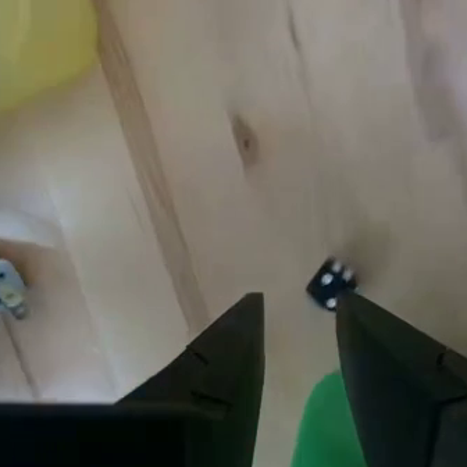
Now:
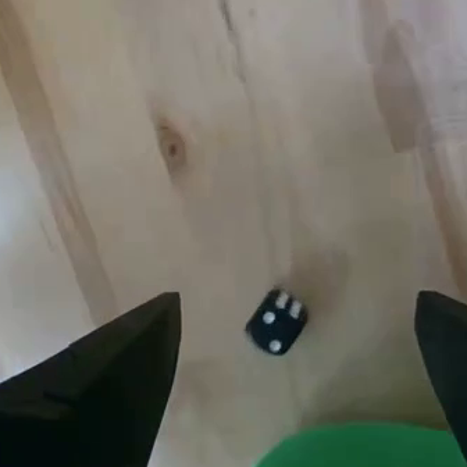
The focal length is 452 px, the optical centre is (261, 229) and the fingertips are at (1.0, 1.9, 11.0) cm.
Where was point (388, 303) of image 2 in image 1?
[424, 269]
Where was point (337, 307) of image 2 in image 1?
[382, 272]
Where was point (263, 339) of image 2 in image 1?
[321, 298]
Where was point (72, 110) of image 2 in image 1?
[164, 112]
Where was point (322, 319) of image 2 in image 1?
[370, 282]
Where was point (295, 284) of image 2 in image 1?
[347, 254]
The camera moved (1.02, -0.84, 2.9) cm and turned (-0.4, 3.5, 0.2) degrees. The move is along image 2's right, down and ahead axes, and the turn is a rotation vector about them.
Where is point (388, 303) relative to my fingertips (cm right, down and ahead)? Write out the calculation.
Match in image 1: (424, 269)
Lens distortion: small
Without the rotation = (424, 269) rotated by (0.4, -3.5, -0.2) degrees = (393, 265)
Shift in y = 265 - 303 = -38 px
Pixels from centre = 265 - 229 = 36 px
Depth = (focal length · move down - pixels from centre · move ahead) / shift = (452 · (-0.84) - 36 · 2.9) / (-38) = (-379.68 - 104.4) / (-38) = -484.08 / (-38) = 12.7 cm
Right of the camera = (x - centre x) · depth / focal length = (388 - 261) · 12.7 / 452 = 3.6 cm
Down from the camera = (y - centre y) · depth / focal length = (303 - 229) · 12.7 / 452 = 2.1 cm
Offset = (right, down, depth) - fingertips = (3.6, 2.1, 12.7) - (1.0, 1.9, 11.0) = (2.6, 0.2, 1.7) cm
Is that point where the fingertips would close? no
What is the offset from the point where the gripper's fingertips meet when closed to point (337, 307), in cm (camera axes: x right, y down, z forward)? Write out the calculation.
Match in image 1: (382, 272)
Lens distortion: small
Without the rotation = (382, 272) rotated by (0.4, -3.5, -0.2) degrees = (353, 268)
Shift in y = 268 - 307 = -39 px
Pixels from centre = 268 - 229 = 39 px
Depth = (focal length · move down - pixels from centre · move ahead) / shift = (452 · (-0.84) - 39 · 2.9) / (-39) = (-379.68 - 113.1) / (-39) = -492.78 / (-39) = 12.6 cm
Right of the camera = (x - centre x) · depth / focal length = (337 - 261) · 12.6 / 452 = 2.1 cm
Down from the camera = (y - centre y) · depth / focal length = (307 - 229) · 12.6 / 452 = 2.2 cm
Offset = (right, down, depth) - fingertips = (2.1, 2.2, 12.6) - (1.0, 1.9, 11.0) = (1.1, 0.3, 1.6) cm
Is that point where the fingertips would close? maybe
